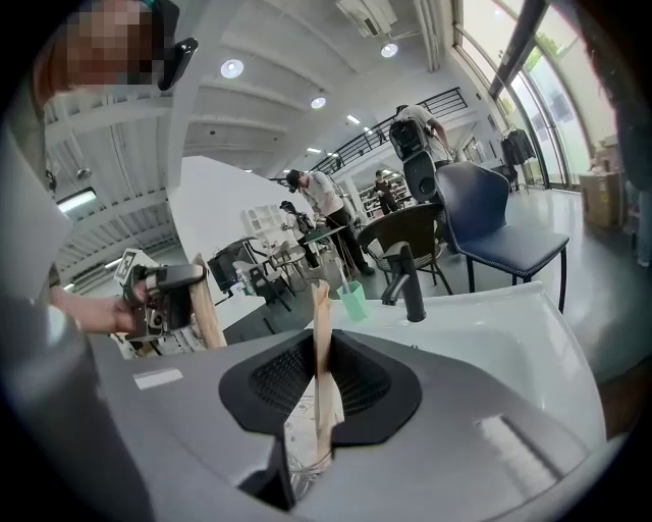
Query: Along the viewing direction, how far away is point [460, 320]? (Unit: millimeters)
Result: 241 millimeters
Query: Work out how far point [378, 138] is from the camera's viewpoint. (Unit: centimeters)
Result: 452.6 centimeters
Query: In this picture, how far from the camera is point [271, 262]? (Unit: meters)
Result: 2.189 meters
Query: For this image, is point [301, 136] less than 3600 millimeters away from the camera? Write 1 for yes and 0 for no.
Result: 0
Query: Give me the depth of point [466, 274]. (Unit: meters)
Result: 1.085 meters
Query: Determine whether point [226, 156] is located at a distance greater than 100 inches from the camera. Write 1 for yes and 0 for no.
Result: 1
